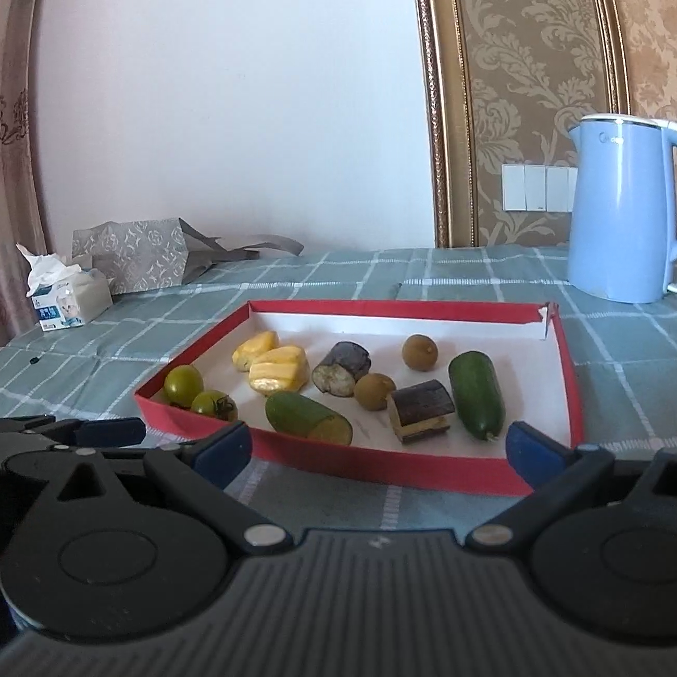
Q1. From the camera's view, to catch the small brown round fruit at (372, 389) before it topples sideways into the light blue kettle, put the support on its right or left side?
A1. right

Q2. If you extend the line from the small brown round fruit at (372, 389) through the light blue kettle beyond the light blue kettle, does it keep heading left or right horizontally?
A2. right

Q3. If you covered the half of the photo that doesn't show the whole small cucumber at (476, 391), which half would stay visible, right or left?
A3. right

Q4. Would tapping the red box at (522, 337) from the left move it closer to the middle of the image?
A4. no

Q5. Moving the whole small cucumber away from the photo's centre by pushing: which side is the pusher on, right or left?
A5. left

